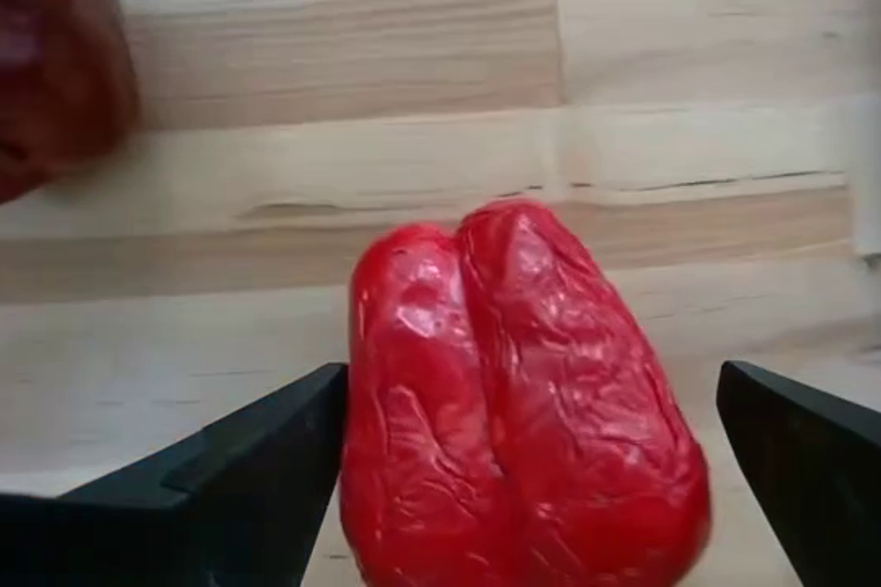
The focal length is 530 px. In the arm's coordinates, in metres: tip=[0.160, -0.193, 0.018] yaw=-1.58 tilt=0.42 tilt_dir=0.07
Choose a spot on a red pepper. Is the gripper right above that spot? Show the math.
Red pepper: pixel (519, 406)
Going straight down, the gripper lands at: (546, 386)
Gap right in the image ≈ -0.006 m
Gap up in the image ≈ 0.000 m
Image right, in the arm's axes = (cos(yaw), sin(yaw)) = (cos(-1.58), sin(-1.58)) = (-0.009, -1.000)
Image up, in the arm's axes = (-sin(yaw), cos(yaw)) = (1.000, -0.009)
Move = gap right * image right + gap up * image up = -0.006 * (-0.009, -1.000) + 0.000 * (1.000, -0.009) = (0.000, 0.006) m
Goal = tip + move = (0.160, -0.193) + (0.000, 0.006) = (0.160, -0.187) m
Length of the move = sqrt(0.000^2 + 0.006^2) = 0.006 m
Lined up (within 0.02 m)? 0.006 < 0.02, so yes
